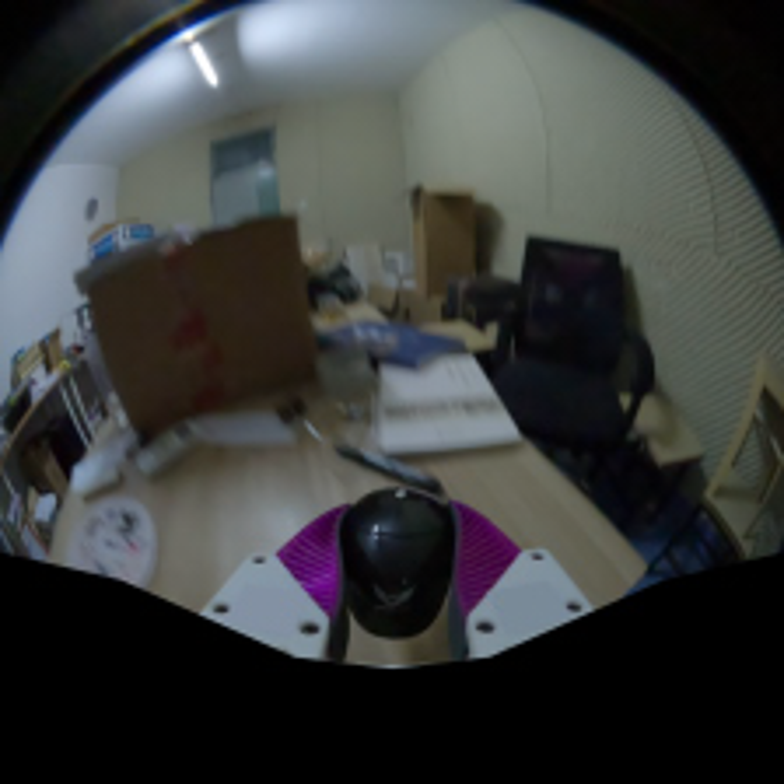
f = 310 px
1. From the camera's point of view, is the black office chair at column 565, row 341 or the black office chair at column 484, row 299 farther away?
black office chair at column 484, row 299
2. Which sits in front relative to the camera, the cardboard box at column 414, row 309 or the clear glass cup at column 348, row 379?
clear glass cup
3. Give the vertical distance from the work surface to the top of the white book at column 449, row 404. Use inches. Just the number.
0.7
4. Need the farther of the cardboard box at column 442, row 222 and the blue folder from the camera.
cardboard box
